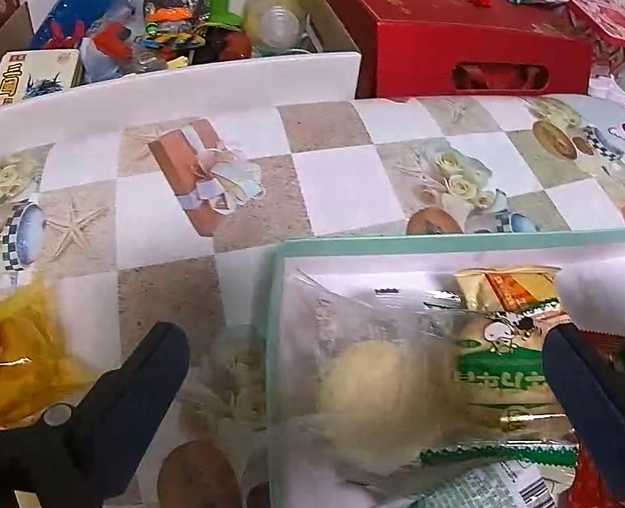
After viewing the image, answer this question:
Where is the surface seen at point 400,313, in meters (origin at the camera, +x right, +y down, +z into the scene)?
(0.039, 0.028, 0.184)

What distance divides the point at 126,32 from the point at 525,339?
476mm

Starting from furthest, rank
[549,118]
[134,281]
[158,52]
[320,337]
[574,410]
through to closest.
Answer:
[158,52], [549,118], [134,281], [320,337], [574,410]

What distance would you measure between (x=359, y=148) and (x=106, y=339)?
210mm

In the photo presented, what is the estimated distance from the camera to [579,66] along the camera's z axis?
42.8 cm

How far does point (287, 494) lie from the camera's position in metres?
0.165

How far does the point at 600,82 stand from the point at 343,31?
453 mm

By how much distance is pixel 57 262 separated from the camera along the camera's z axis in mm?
226

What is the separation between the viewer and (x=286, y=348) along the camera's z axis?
0.620 feet

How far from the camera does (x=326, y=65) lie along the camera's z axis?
0.316 m

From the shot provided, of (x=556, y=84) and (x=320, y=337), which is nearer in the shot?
(x=320, y=337)

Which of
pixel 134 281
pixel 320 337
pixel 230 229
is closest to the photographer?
pixel 320 337

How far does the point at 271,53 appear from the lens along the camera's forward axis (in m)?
0.374

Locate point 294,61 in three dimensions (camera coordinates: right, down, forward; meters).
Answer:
(-0.017, -0.151, 0.307)

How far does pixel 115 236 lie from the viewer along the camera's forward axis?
9.40 inches

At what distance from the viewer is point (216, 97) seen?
30.8cm

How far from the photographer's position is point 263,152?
0.281 meters

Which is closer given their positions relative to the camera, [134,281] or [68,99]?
[134,281]

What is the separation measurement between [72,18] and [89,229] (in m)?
0.352

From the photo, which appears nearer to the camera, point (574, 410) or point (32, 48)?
point (574, 410)

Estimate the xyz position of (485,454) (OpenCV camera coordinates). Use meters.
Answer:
(0.062, 0.077, 0.134)

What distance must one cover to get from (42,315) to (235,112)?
205 millimetres

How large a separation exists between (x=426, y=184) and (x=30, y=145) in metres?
0.319
